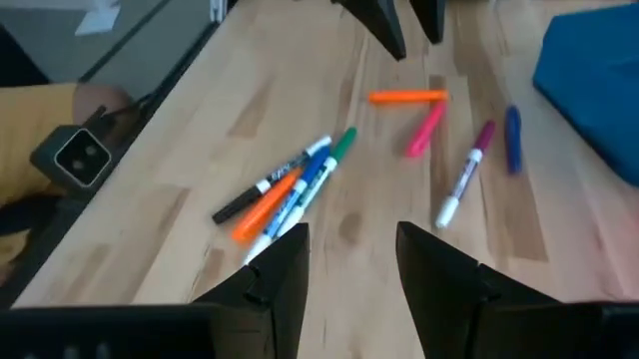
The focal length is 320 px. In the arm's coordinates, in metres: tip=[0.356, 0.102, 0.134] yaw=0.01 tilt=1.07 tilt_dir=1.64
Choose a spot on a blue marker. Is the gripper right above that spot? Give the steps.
Blue marker: pixel (298, 188)
Going straight down, the gripper lands at: (363, 344)
Offset right in the image ≈ -0.049 m
Offset up in the image ≈ 0.123 m
Image right, in the arm's axes = (cos(yaw), sin(yaw)) = (cos(0.01), sin(0.01)) = (1.000, 0.010)
Image up, in the arm's axes = (-sin(yaw), cos(yaw)) = (-0.010, 1.000)
Move = offset right * image right + offset up * image up = -0.049 * (1.000, 0.010) + 0.123 * (-0.010, 1.000) = (-0.050, 0.123) m
New position = tip + move = (0.356, 0.102) + (-0.050, 0.123) = (0.306, 0.225) m
Length of the move = sqrt((-0.050)^2 + 0.123^2) = 0.133 m
Lined up (within 0.02 m)? 0.133 >= 0.02, so no
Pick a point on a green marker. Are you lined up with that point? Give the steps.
Green marker: pixel (342, 146)
Going straight down, the gripper lands at: (363, 344)
Offset right in the image ≈ -0.007 m
Offset up in the image ≈ 0.174 m
Image right, in the arm's axes = (cos(yaw), sin(yaw)) = (cos(0.01), sin(0.01)) = (1.000, 0.010)
Image up, in the arm's axes = (-sin(yaw), cos(yaw)) = (-0.010, 1.000)
Move = offset right * image right + offset up * image up = -0.007 * (1.000, 0.010) + 0.174 * (-0.010, 1.000) = (-0.009, 0.174) m
New position = tip + move = (0.356, 0.102) + (-0.009, 0.174) = (0.347, 0.276) m
Length of the move = sqrt((-0.009)^2 + 0.174^2) = 0.174 m
Lined up (within 0.02 m)? 0.174 >= 0.02, so no
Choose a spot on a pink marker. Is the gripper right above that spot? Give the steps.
Pink marker: pixel (420, 140)
Going straight down, the gripper lands at: (363, 344)
Offset right in the image ≈ 0.069 m
Offset up in the image ≈ 0.178 m
Image right, in the arm's axes = (cos(yaw), sin(yaw)) = (cos(0.01), sin(0.01)) = (1.000, 0.010)
Image up, in the arm's axes = (-sin(yaw), cos(yaw)) = (-0.010, 1.000)
Move = offset right * image right + offset up * image up = 0.069 * (1.000, 0.010) + 0.178 * (-0.010, 1.000) = (0.067, 0.179) m
New position = tip + move = (0.356, 0.102) + (0.067, 0.179) = (0.423, 0.281) m
Length of the move = sqrt(0.067^2 + 0.179^2) = 0.191 m
Lined up (within 0.02 m)? 0.191 >= 0.02, so no
